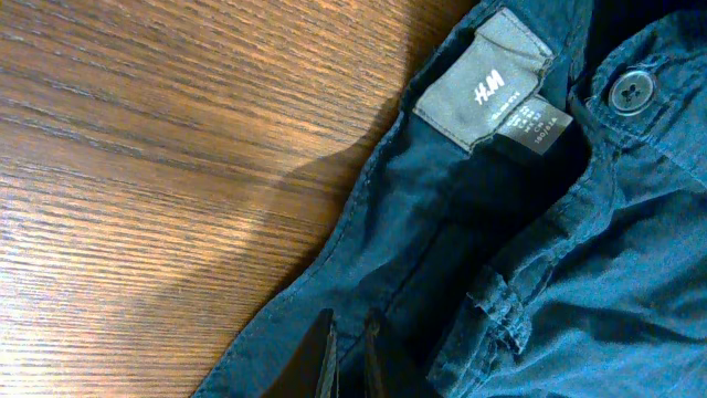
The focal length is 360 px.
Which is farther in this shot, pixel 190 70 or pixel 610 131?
pixel 610 131

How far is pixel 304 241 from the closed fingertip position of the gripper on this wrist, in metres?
0.038

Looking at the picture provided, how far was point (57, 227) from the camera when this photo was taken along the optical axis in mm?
97

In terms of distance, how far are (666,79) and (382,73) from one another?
11.3cm

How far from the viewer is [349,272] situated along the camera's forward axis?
0.421 ft

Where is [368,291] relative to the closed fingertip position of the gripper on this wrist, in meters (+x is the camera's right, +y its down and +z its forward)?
(0.006, 0.001, 0.039)

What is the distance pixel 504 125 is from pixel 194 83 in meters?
0.101

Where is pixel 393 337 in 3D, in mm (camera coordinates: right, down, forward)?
(8, 29, 75)

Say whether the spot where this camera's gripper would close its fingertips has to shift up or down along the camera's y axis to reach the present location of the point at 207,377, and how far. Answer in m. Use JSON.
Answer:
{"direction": "down", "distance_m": 0.029}

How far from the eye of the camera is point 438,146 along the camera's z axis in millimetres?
124

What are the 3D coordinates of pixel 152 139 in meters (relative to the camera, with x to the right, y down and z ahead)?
(-0.056, -0.017, 0.099)

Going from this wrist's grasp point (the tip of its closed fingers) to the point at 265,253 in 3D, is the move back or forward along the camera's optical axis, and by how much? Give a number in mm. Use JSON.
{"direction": "forward", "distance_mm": 25}

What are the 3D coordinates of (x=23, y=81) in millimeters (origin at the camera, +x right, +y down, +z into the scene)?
(-80, -29, 86)

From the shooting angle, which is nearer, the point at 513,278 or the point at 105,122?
the point at 105,122

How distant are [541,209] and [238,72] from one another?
0.401 feet

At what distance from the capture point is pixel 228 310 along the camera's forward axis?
0.121 metres

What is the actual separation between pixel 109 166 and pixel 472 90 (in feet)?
0.366

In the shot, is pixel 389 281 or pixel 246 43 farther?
pixel 389 281

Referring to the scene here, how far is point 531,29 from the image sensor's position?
0.383 feet

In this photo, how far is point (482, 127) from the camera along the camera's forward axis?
0.410 feet

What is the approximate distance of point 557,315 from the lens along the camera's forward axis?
0.540 feet

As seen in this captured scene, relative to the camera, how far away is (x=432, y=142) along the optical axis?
124 mm

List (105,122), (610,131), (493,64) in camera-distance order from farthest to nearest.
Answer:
(610,131), (493,64), (105,122)

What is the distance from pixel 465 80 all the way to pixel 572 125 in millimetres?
51

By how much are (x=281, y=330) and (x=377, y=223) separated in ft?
0.167

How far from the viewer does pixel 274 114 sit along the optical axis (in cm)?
10.9

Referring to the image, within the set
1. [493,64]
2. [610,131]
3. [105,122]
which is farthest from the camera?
[610,131]
